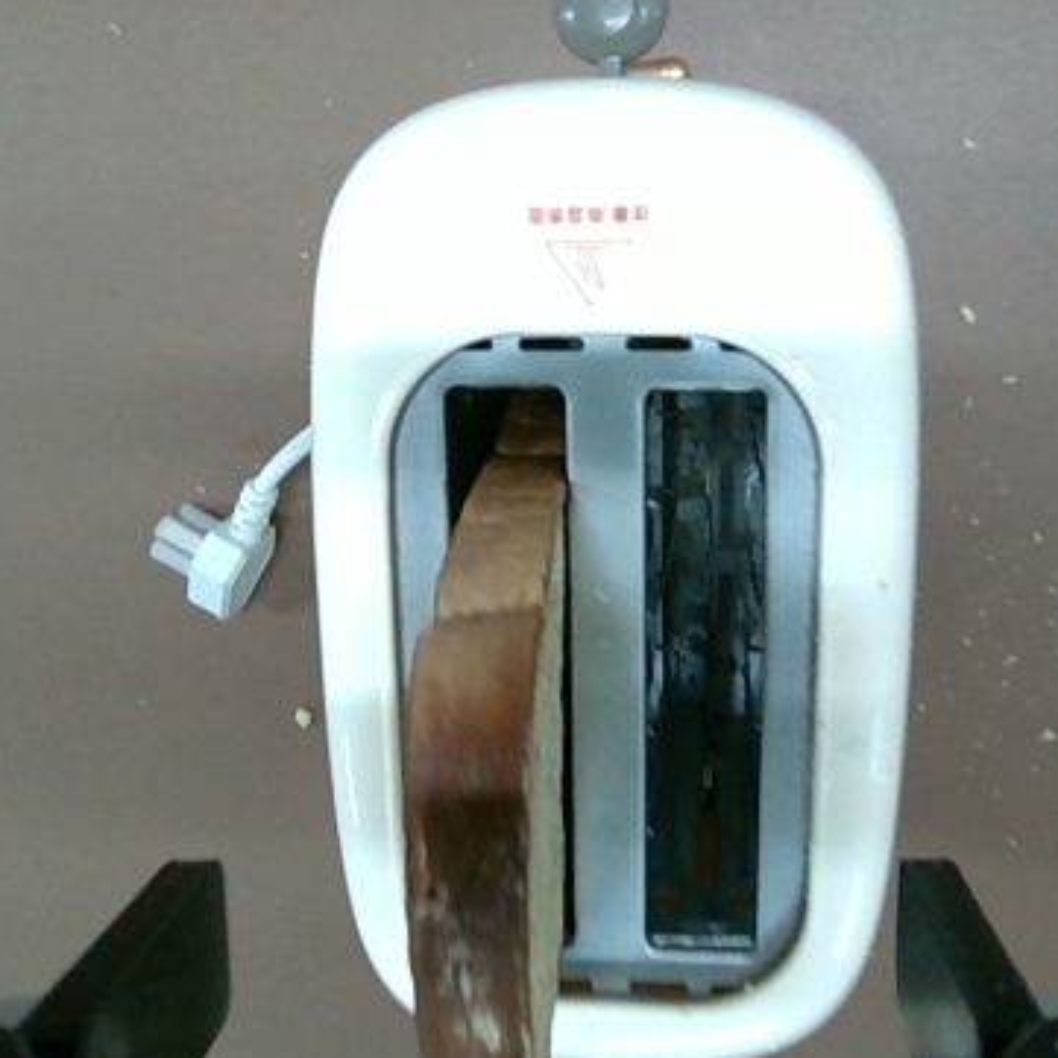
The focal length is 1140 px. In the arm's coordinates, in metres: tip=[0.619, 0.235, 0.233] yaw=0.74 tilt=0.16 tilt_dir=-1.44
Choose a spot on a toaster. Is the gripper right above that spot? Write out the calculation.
Toaster: pixel (613, 268)
Spot straight below the gripper: (625, 657)
Offset right in the image: about 0.000 m
Offset up in the image: about 0.084 m
Image right, in the arm's axes = (cos(yaw), sin(yaw)) = (cos(0.74), sin(0.74)) = (0.738, 0.674)
Image up, in the arm's axes = (-sin(yaw), cos(yaw)) = (-0.674, 0.738)
Move = offset right * image right + offset up * image up = 0.000 * (0.738, 0.674) + 0.084 * (-0.674, 0.738) = (-0.057, 0.062) m
New position = tip + move = (0.619, 0.235) + (-0.057, 0.062) = (0.562, 0.297) m
Distance to move = sqrt((-0.057)^2 + 0.062^2) = 0.084 m
Lined up (within 0.02 m)? 0.084 >= 0.02, so no
